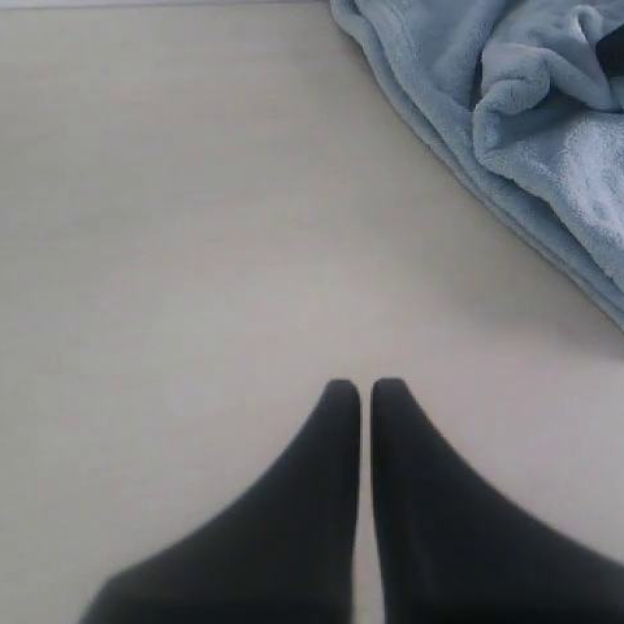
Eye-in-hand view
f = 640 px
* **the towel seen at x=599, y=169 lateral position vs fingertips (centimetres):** right 14.4
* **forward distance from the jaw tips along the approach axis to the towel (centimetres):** 30.2
